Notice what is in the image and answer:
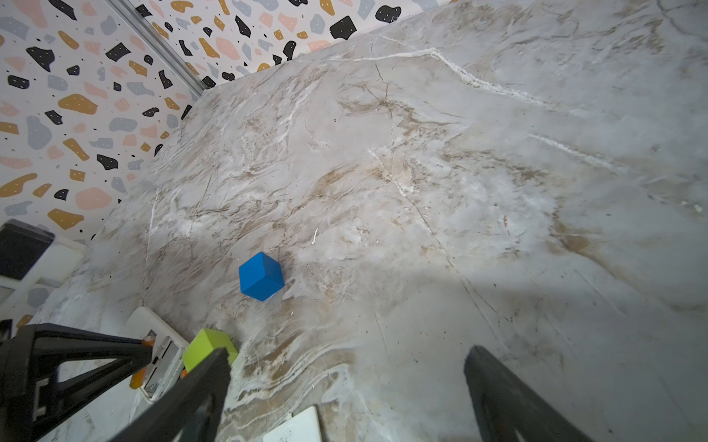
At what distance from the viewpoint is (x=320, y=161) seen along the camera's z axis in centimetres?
33.2

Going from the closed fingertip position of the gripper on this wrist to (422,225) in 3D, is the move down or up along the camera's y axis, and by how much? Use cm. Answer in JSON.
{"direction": "up", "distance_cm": 4.4}

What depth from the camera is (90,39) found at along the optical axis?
59.6 centimetres

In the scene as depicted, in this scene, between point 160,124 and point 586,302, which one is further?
point 160,124

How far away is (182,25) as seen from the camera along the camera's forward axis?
63.5 centimetres

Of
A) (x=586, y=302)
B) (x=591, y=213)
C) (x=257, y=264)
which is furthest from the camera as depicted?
(x=257, y=264)

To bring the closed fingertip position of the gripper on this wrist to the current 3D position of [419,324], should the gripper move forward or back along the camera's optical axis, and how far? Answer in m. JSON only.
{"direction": "forward", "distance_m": 0.089}

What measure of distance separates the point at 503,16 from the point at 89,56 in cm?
87.3

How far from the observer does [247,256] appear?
0.30m

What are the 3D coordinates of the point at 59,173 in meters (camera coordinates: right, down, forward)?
(-0.661, -0.096, 0.569)

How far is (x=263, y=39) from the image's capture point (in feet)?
1.96

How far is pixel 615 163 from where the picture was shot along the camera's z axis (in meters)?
0.18

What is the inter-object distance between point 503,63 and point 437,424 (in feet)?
1.07

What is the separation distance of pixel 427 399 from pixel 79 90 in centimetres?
89.7

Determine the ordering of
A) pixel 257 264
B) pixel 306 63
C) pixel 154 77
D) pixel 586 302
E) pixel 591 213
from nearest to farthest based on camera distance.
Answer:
pixel 586 302 < pixel 591 213 < pixel 257 264 < pixel 306 63 < pixel 154 77

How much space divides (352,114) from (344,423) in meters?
0.33

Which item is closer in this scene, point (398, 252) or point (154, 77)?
point (398, 252)

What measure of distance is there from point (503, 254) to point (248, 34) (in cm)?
70.0

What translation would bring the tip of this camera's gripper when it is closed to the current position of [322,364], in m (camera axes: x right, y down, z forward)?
(-0.020, 0.060, 0.106)

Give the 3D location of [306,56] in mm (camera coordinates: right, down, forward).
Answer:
(-90, -329, 539)

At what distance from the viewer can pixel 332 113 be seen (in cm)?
37.8

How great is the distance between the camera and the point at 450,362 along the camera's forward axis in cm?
16.5

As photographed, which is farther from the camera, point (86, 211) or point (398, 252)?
point (86, 211)

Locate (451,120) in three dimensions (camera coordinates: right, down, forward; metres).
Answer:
(0.111, -0.098, 0.268)

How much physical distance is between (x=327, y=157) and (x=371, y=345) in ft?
0.73

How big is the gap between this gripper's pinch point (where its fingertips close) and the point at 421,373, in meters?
0.10

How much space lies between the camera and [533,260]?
0.17m
